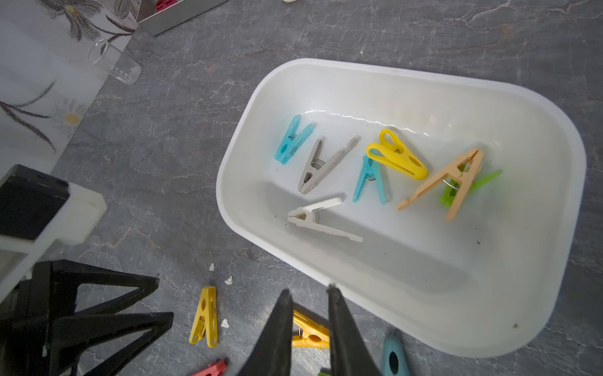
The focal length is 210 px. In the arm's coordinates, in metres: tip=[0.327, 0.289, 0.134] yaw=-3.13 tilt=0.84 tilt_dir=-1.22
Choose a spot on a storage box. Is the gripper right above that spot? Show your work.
Storage box: at (326, 63)
Spot straight below the gripper: (334, 287)
Error right in the image: about -0.001 m
Error up in the image: about 0.174 m
Image right, in the arm's axes = (cos(yaw), sin(yaw)) = (cos(-3.13), sin(-3.13)) = (-1.000, -0.012)
Image up, in the arm's axes = (-sin(yaw), cos(yaw)) = (0.012, -1.000)
Move = error right * image right + error up * image up = -0.001 * (-1.000, -0.012) + 0.174 * (0.012, -1.000) = (0.003, -0.174) m
Goal = tip + move = (0.327, 0.289) + (0.003, -0.174) = (0.330, 0.115) m
Length of the move = sqrt(0.003^2 + (-0.174)^2) = 0.174 m
Lined up (within 0.02 m)? 0.174 >= 0.02, so no
